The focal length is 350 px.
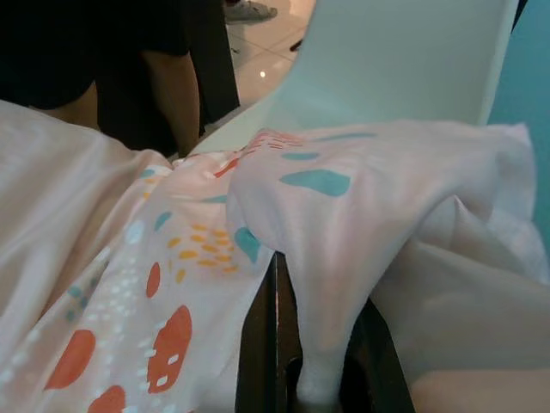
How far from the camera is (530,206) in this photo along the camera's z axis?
141 mm

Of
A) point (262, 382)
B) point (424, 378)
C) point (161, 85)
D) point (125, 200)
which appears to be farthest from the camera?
point (161, 85)

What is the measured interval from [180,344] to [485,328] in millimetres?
98

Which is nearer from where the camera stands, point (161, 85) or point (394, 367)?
point (394, 367)

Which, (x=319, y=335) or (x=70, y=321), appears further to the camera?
(x=70, y=321)

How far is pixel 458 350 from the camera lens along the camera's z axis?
93 mm

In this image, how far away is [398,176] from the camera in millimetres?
99

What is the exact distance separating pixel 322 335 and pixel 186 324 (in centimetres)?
7.8

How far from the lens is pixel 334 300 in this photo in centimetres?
6.9

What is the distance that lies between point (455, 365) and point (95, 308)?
159 mm

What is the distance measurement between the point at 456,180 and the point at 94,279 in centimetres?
17.8

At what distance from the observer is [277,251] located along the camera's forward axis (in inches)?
3.23

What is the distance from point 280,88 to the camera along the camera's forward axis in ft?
1.96

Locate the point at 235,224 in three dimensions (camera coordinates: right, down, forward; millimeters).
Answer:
(-13, 8, 123)

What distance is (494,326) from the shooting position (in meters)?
0.09

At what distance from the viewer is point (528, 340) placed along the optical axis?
90mm

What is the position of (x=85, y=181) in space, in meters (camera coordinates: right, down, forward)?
(-0.125, -0.014, 0.235)

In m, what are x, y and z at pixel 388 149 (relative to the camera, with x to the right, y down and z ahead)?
(0.040, -0.018, 0.120)

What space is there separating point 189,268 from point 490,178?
11.8 cm

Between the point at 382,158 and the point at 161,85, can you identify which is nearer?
the point at 382,158

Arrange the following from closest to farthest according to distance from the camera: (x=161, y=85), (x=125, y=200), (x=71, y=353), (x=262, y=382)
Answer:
(x=262, y=382) < (x=71, y=353) < (x=125, y=200) < (x=161, y=85)

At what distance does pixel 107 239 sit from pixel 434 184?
0.624 feet

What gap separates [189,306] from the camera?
0.13m
